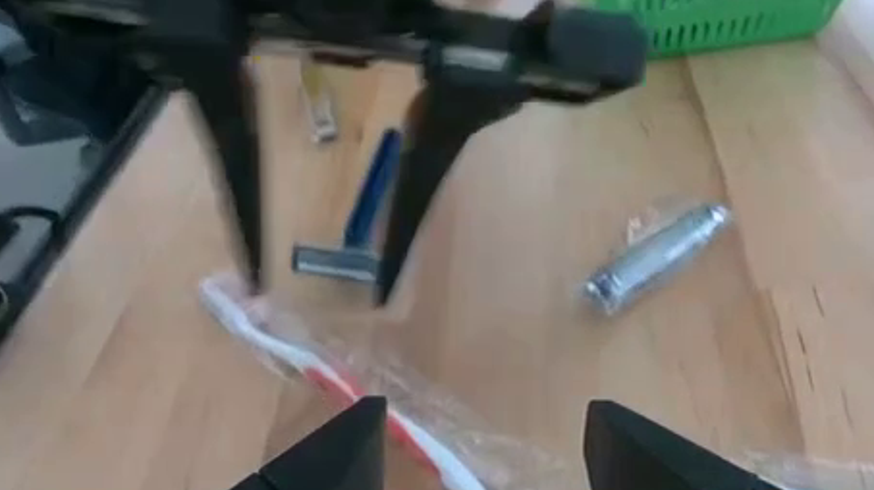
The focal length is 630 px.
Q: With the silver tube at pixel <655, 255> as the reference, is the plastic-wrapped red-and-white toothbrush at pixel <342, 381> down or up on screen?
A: down
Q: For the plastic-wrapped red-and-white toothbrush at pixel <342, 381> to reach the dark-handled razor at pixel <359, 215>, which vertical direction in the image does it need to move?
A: up
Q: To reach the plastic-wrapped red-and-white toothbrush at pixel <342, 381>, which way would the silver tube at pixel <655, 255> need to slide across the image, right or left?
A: left
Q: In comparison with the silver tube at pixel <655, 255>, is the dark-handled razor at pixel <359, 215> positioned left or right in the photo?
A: left
